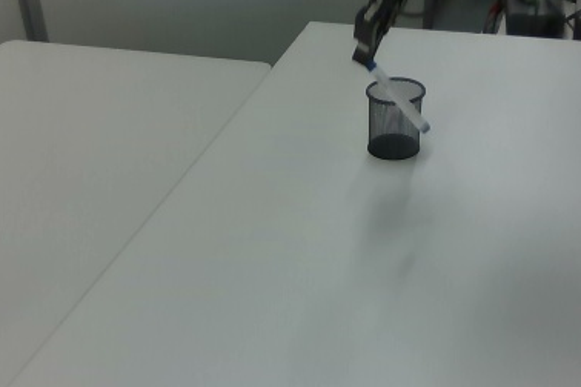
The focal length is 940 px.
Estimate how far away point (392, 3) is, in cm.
118.9
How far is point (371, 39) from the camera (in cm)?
120.6
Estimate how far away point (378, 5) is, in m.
1.175
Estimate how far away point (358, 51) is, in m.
1.252
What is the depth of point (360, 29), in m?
1.196
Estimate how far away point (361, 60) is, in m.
1.259
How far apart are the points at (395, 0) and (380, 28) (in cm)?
4.2
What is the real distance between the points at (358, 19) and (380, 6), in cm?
3.1
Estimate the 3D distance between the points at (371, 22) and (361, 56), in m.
0.088
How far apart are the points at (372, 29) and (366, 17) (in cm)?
2.0
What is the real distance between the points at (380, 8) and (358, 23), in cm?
3.2
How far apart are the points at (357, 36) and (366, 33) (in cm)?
2.7
